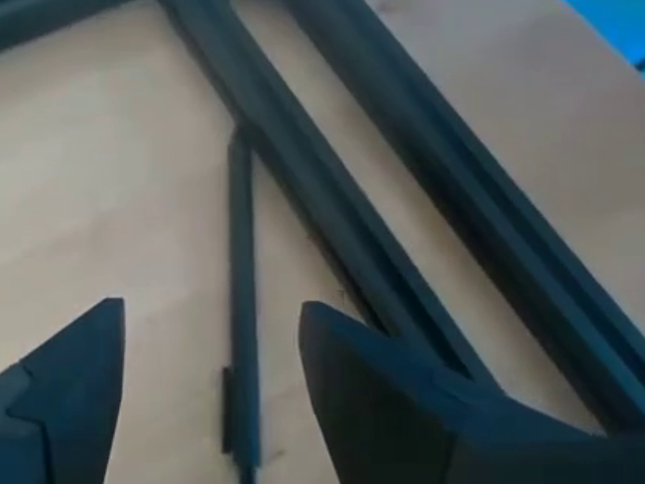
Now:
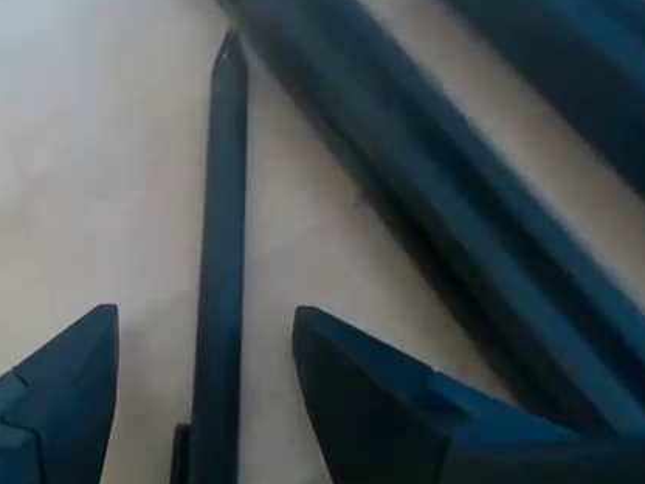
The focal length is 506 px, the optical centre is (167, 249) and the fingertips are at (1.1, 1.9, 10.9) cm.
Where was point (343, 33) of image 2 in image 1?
[300, 136]
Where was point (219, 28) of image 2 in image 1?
[225, 120]
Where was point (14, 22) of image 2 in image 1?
[84, 103]
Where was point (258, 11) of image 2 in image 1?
[251, 116]
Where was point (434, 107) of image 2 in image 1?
[350, 190]
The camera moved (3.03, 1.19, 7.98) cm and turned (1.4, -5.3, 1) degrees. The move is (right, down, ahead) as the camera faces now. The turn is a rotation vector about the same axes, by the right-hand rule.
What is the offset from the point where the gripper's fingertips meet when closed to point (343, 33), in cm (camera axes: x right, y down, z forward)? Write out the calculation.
In image 1: (300, 136)
Lens distortion: small
With the camera's turn undone = (300, 136) rotated by (-1.4, 5.3, -1) degrees = (349, 143)
Shift in y = 143 − 33 = 110 px
Pixels from centre = 143 − 249 = -106 px
Depth = (focal length × move down − pixels from centre × move ahead) / shift = (506 × 1.19 − (-106) × 7.98) / 110 = (602.14 − (-845.88)) / 110 = 1448.02 / 110 = 13.2 cm
Right of the camera = (x − centre x) × depth / focal length = (343 − 167) × 13.2 / 506 = 4.6 cm
Down from the camera = (y − centre y) × depth / focal length = (33 − 249) × 13.2 / 506 = -5.6 cm
Offset = (right, down, depth) − fingertips = (4.6, -5.6, 13.2) − (1.1, 1.9, 10.9) = (3.5, -7.5, 2.3) cm
Would the fingertips close on that exact spot? no
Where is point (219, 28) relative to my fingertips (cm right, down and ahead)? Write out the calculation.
In image 1: (225, 120)
Lens distortion: small
With the camera's turn undone = (225, 120) rotated by (-1.4, 5.3, -1) degrees = (270, 130)
Shift in y = 130 − 28 = 102 px
Pixels from centre = 130 − 249 = -119 px
Depth = (focal length × move down − pixels from centre × move ahead) / shift = (506 × 1.19 − (-119) × 7.98) / 102 = (602.14 − (-949.62)) / 102 = 1551.76 / 102 = 15.2 cm
Right of the camera = (x − centre x) × depth / focal length = (219 − 167) × 15.2 / 506 = 1.6 cm
Down from the camera = (y − centre y) × depth / focal length = (28 − 249) × 15.2 / 506 = -6.6 cm
Offset = (right, down, depth) − fingertips = (1.6, -6.6, 15.2) − (1.1, 1.9, 10.9) = (0.5, -8.5, 4.3) cm
Would the fingertips close on that exact spot? no
